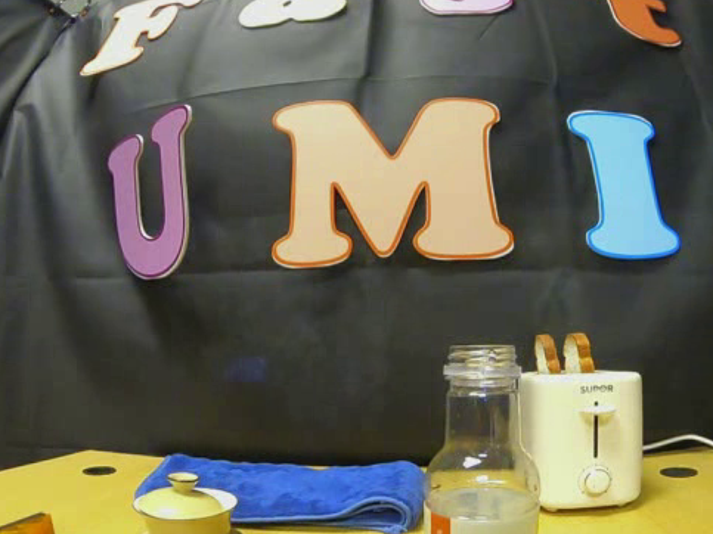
Okay, point (74, 360) versus point (50, 468): which one's closer to the camera?
[A] point (50, 468)
[B] point (74, 360)
A
Estimate how far from the lens point (563, 202) is.
[A] 69.0 cm
[B] 45.5 cm
A
Quick one: depth of point (217, 311)?
[A] 109.3 cm
[B] 73.2 cm
[C] 49.0 cm
B
For this image, determine the depth of point (297, 322).
[A] 71.2 cm
[B] 39.7 cm
[C] 12.4 cm
[D] 22.2 cm
A
Estimate depth: point (424, 87).
[A] 258.1 cm
[B] 76.9 cm
[C] 42.0 cm
[D] 140.9 cm
B
Depth of point (481, 160) from the viewer?
[A] 38.0 cm
[B] 135.2 cm
[C] 20.1 cm
[D] 71.7 cm
D
